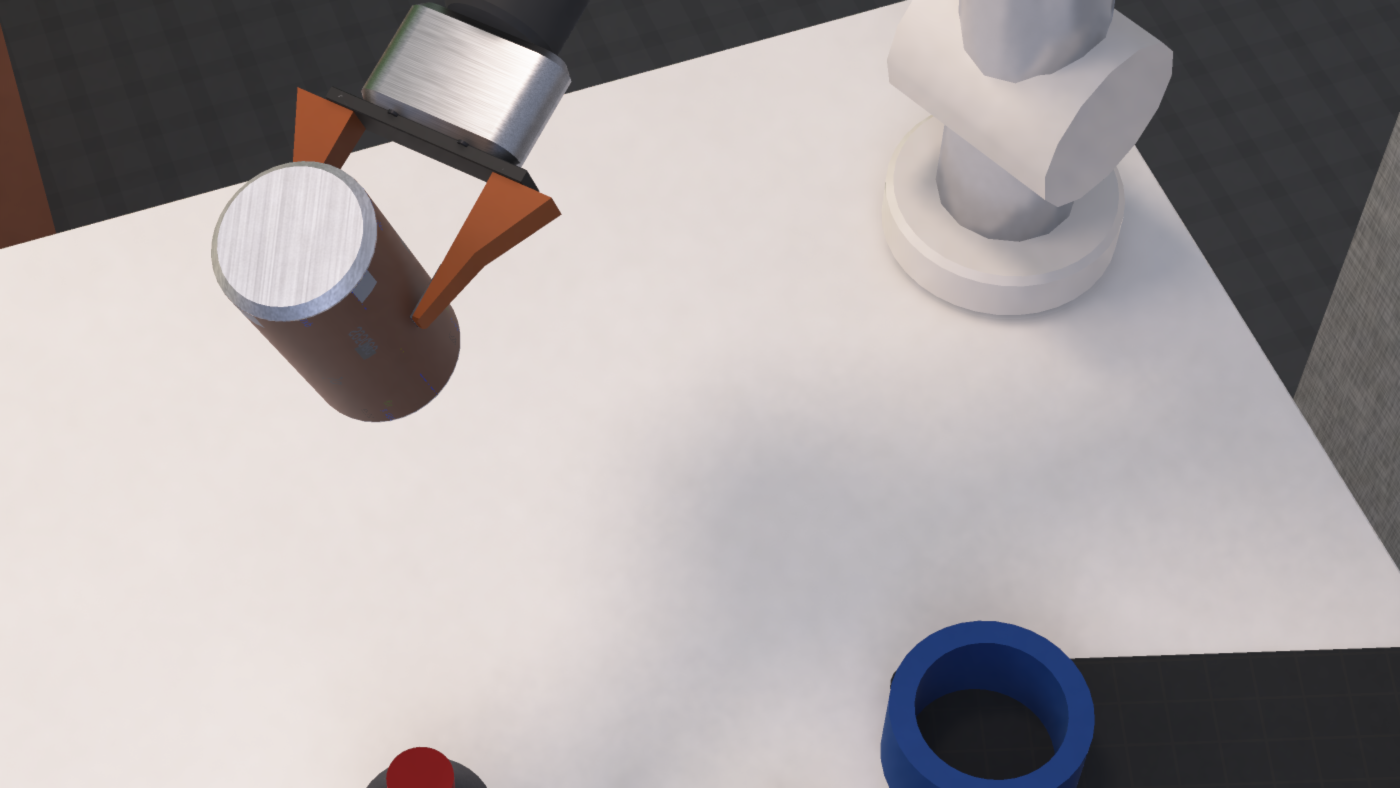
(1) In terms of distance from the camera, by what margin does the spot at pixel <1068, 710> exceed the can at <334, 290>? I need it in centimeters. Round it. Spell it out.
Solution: Thirty-two centimetres.
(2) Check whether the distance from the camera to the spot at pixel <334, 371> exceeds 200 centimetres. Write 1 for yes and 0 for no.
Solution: 0
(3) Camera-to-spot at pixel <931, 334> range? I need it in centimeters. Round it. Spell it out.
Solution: One hundred fifty-two centimetres.
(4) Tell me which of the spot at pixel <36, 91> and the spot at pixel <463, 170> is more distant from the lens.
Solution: The spot at pixel <36, 91>.
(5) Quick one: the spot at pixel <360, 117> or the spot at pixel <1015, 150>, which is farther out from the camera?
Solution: The spot at pixel <1015, 150>.
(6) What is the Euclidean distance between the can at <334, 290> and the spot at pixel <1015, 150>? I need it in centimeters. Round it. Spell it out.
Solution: Fifty-one centimetres.
